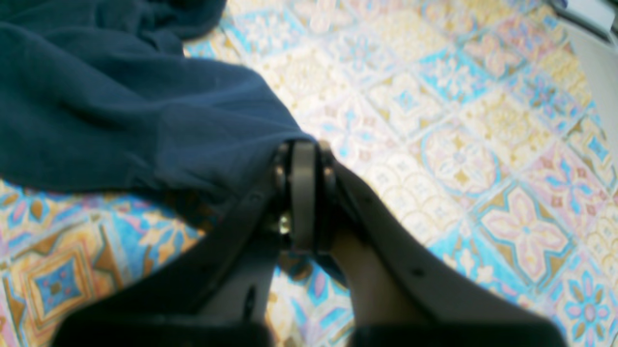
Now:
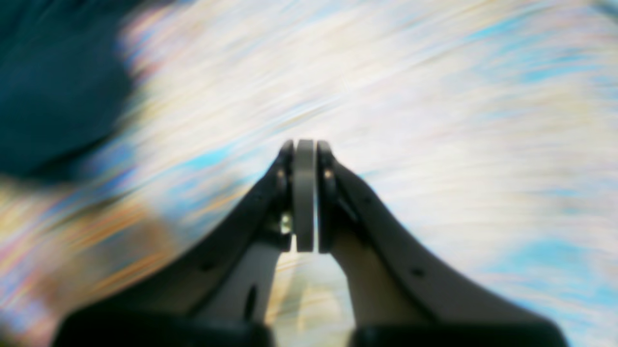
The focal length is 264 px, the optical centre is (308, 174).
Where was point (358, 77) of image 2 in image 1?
[298, 105]
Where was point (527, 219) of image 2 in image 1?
[454, 215]
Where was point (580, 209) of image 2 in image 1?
[498, 203]
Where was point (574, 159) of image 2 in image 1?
[490, 161]
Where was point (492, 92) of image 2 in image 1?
[416, 110]
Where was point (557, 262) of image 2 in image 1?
[482, 252]
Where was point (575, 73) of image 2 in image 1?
[486, 89]
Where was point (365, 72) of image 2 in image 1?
[304, 100]
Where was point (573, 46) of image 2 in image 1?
[483, 68]
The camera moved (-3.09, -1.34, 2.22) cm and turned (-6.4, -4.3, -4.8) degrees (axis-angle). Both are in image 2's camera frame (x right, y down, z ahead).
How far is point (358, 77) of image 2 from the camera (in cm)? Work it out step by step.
In image 1: (298, 105)
Lens distortion: small
Without the rotation = (298, 105) rotated by (6.4, 4.3, 4.8) degrees = (325, 73)
Parallax in x = 325 - 358 = -33 px
Pixels from centre = 325 - 308 = 17 px
Depth = (focal length * move right - pixels from centre * move ahead) / parallax = (264 * (-3.09) - 17 * 2.22) / (-33) = (-815.76 - 37.74) / (-33) = -853.5 / (-33) = 25.9 cm
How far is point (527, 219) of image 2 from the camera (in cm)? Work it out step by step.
In image 1: (454, 215)
Lens distortion: small
Without the rotation = (454, 215) rotated by (6.4, 4.3, 4.8) degrees = (476, 200)
Parallax in x = 476 - 527 = -51 px
Pixels from centre = 476 - 308 = 168 px
Depth = (focal length * move right - pixels from centre * move ahead) / parallax = (264 * (-3.09) - 168 * 2.22) / (-51) = (-815.76 - 372.96) / (-51) = -1188.72 / (-51) = 23.3 cm
